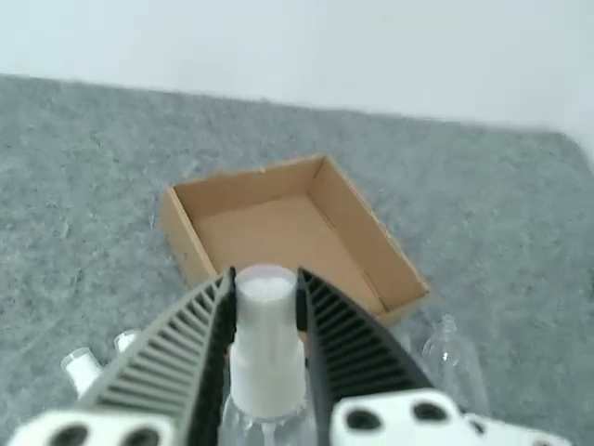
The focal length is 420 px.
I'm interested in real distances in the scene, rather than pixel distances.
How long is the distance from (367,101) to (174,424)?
61.4 centimetres

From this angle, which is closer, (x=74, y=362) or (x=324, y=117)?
(x=74, y=362)

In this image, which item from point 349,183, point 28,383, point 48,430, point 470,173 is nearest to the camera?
point 48,430

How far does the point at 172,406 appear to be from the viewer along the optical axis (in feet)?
0.260

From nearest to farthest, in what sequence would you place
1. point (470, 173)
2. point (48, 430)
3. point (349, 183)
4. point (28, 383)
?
point (48, 430)
point (28, 383)
point (349, 183)
point (470, 173)

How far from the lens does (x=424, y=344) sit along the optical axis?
41.5 centimetres

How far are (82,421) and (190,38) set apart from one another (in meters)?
0.520

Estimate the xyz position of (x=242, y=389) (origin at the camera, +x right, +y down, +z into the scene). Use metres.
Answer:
(-0.018, 0.054, 0.139)

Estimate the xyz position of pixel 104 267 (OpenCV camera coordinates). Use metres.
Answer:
(-0.167, 0.035, 0.366)

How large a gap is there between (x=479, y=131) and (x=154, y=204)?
1.680 feet

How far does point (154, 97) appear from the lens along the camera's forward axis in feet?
1.724

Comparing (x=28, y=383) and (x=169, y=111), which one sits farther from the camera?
(x=169, y=111)

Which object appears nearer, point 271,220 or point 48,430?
point 48,430

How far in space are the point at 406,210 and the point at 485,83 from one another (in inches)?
11.06

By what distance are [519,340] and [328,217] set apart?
0.242 metres

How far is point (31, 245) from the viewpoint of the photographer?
1.170 feet

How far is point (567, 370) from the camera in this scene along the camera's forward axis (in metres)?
0.441

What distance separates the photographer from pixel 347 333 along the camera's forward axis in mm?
103

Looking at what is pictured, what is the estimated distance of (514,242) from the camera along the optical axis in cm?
53.8

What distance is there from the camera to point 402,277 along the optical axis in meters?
0.402

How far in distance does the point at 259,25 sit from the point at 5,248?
1.207 feet

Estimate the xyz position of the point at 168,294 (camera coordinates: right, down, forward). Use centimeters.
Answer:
(-11.2, 5.9, 36.6)

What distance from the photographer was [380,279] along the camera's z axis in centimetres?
42.1
